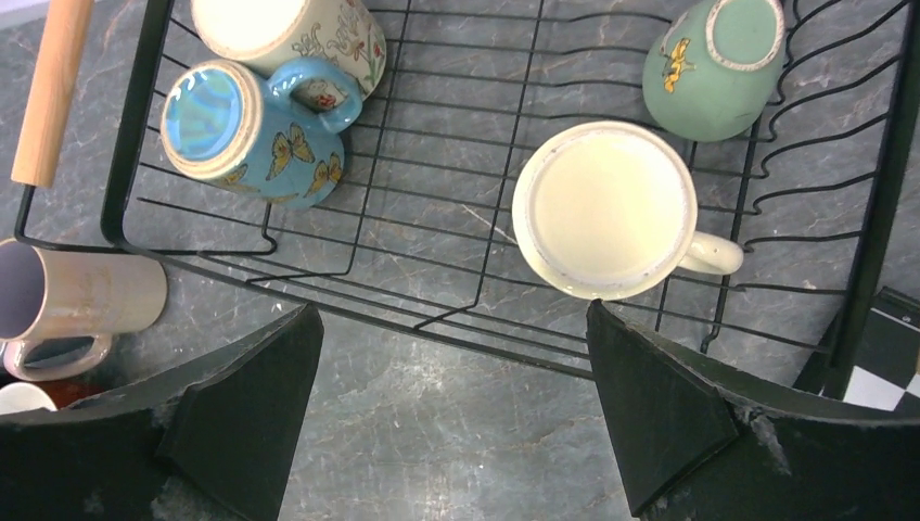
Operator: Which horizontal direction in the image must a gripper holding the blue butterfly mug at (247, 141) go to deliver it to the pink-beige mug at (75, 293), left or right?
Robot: left
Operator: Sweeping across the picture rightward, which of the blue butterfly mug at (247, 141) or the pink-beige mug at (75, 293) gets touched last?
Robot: the blue butterfly mug
